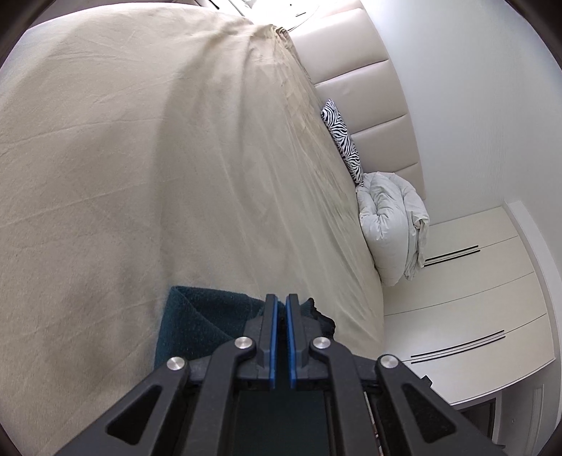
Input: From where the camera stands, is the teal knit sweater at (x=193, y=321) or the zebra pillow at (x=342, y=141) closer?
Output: The teal knit sweater.
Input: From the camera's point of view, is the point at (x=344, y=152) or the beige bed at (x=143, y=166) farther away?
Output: The point at (x=344, y=152).
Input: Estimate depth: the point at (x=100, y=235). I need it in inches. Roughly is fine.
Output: 4 in.
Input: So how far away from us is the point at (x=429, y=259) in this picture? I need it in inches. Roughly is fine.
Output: 78 in.
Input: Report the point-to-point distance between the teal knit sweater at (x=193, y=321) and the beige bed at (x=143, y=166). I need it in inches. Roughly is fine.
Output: 5 in.
